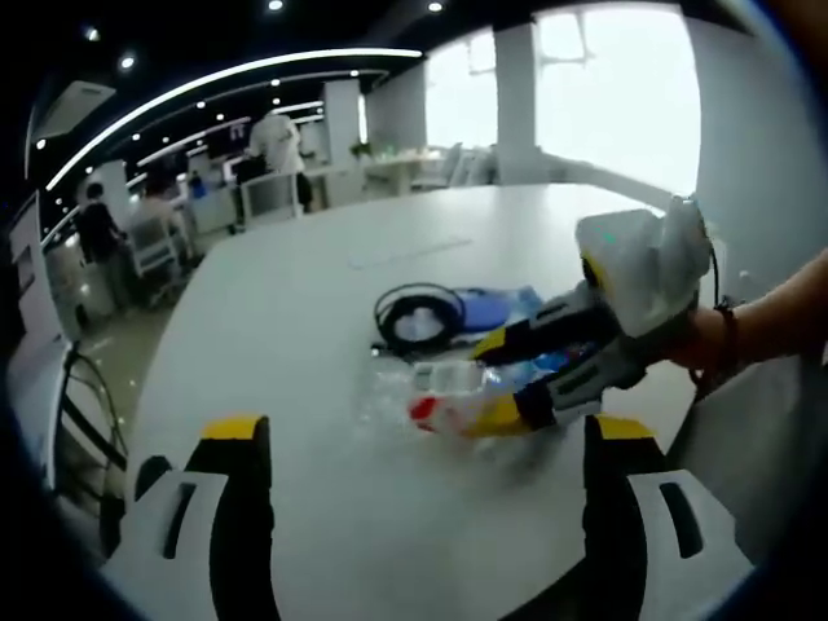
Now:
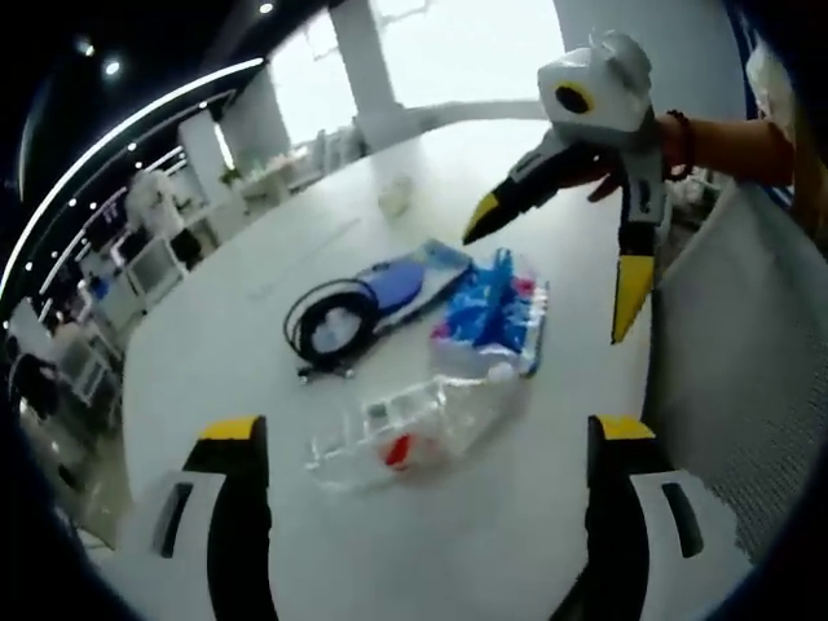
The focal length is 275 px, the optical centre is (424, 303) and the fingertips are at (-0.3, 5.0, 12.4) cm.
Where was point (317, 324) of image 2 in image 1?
[404, 313]
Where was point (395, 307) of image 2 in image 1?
[477, 329]
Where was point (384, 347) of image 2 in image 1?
[454, 357]
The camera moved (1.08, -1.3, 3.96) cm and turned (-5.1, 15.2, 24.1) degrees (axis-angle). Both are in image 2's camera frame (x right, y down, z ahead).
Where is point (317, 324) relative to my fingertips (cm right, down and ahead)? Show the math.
Match in image 1: (404, 313)
Lens distortion: too large to triangulate
Depth by eye ≈ 32.1 cm
Right of the camera ≈ -13.2 cm
Down from the camera ≈ 2.6 cm
From the fingertips = (right, down, depth) - fingertips = (-13.2, 2.6, 32.1) - (-0.3, 5.0, 12.4) = (-12.9, -2.4, 19.7) cm
Between the fingers? no
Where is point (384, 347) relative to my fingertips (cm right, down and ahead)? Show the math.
Match in image 1: (454, 357)
Lens distortion: small
Corrected for the turn = (454, 357) rotated by (5.1, -15.2, -24.1) degrees = (397, 331)
Shift in y = 331 - 347 = -16 px
Pixels from centre = 331 - 303 = 28 px
Depth = (focal length * move down - pixels from centre * move ahead) / shift = (275 * (-1.3) - 28 * 3.96) / (-16) = (-357.5 - 110.88) / (-16) = -468.38 / (-16) = 29.3 cm
Right of the camera = (x - centre x) * depth / focal length = (384 - 424) * 29.3 / 275 = -4.3 cm
Down from the camera = (y - centre y) * depth / focal length = (347 - 303) * 29.3 / 275 = 4.7 cm
From the fingertips = (right, down, depth) - fingertips = (-4.3, 4.7, 29.3) - (-0.3, 5.0, 12.4) = (-4.0, -0.3, 16.9) cm
Between the fingers? no
